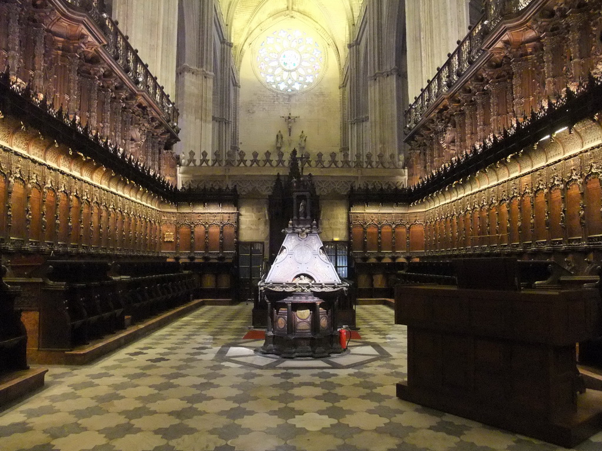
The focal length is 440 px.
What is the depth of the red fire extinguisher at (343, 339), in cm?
681.6
